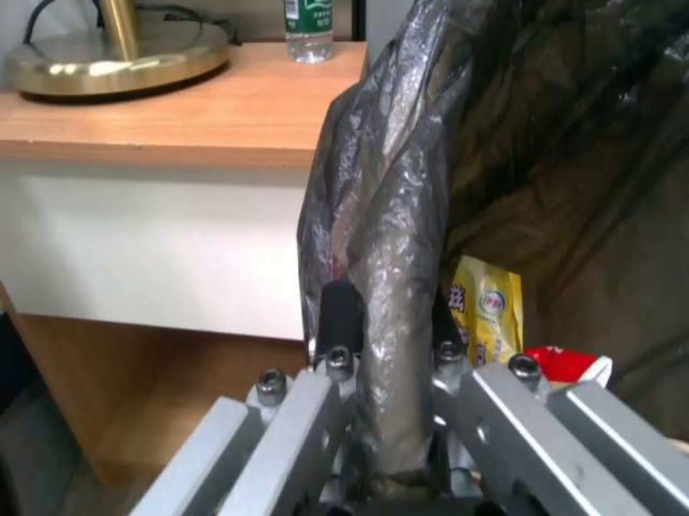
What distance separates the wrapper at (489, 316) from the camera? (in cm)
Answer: 25.2 centimeters or so.
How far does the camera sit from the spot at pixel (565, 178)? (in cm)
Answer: It's about 21.6 centimeters away.
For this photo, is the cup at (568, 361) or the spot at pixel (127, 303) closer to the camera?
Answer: Pretty sure it's the cup at (568, 361).
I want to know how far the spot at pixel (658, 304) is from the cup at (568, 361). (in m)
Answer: I get 0.057 meters.
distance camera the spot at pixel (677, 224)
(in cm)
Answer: Approximately 19.5 centimeters.
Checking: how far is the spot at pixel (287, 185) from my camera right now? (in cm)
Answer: I'd estimate 25.8 centimeters.
